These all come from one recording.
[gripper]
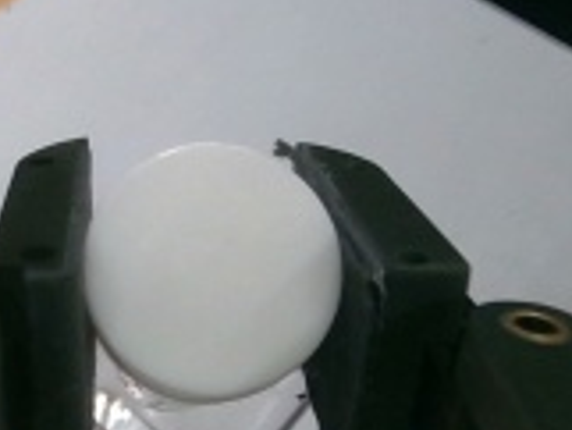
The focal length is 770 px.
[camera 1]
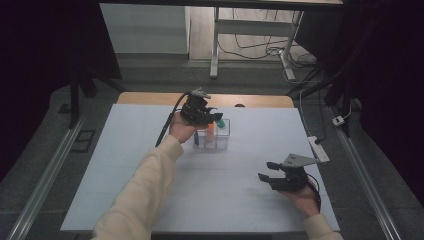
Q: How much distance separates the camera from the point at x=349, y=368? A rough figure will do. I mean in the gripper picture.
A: ~93 millimetres
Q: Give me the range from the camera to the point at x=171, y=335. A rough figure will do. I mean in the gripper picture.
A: ~92 millimetres
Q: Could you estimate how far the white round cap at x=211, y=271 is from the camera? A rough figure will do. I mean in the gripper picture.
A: ~95 millimetres
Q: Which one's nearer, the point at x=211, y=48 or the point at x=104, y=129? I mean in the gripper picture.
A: the point at x=104, y=129
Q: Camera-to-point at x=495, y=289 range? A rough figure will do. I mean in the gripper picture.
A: ~336 millimetres
